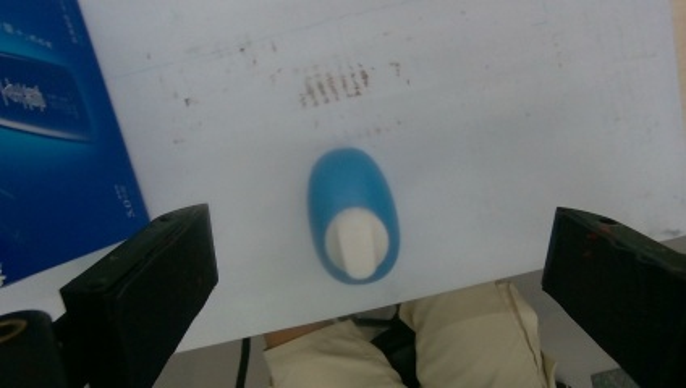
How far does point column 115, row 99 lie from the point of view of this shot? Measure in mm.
367 mm

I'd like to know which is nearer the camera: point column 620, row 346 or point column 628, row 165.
Point column 620, row 346

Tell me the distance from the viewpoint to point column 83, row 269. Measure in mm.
382 mm

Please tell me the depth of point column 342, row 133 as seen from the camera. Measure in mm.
377 mm

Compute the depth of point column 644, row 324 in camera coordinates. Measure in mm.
68 mm

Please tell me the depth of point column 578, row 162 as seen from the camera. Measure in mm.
383 mm

